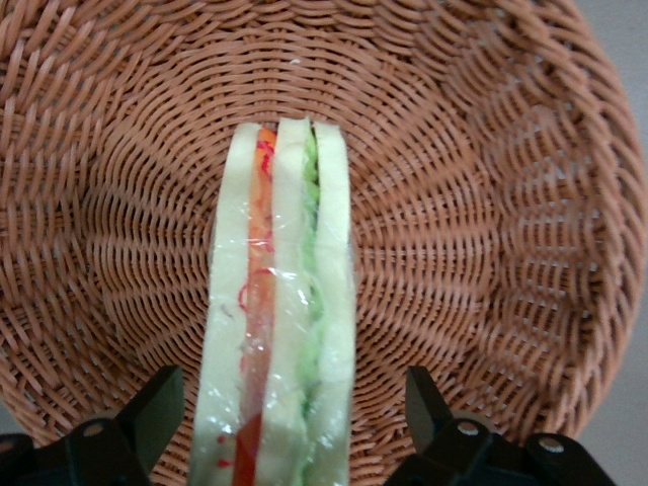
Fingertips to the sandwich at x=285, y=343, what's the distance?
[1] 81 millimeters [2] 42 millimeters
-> [2]
